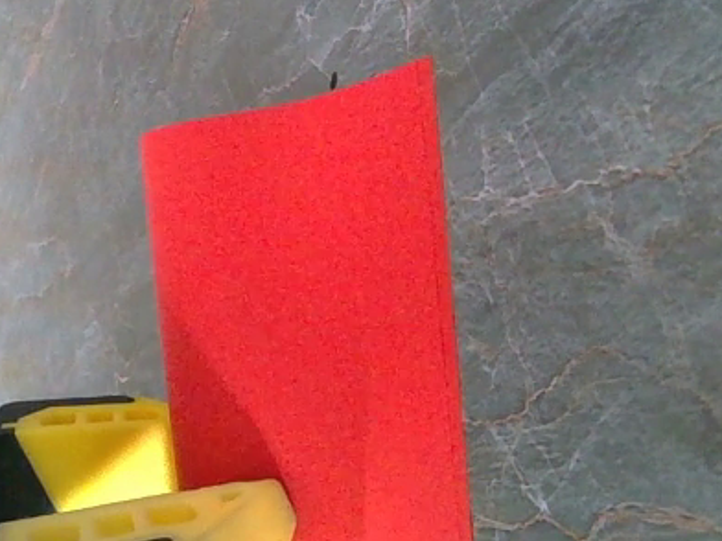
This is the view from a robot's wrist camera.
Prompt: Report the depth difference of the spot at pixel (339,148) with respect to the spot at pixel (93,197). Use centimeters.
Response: Looks like -12.4 cm.

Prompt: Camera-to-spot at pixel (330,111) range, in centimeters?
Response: 16.5 cm, roughly.

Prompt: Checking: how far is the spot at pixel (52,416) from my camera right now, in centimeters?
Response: Around 20.4 cm.

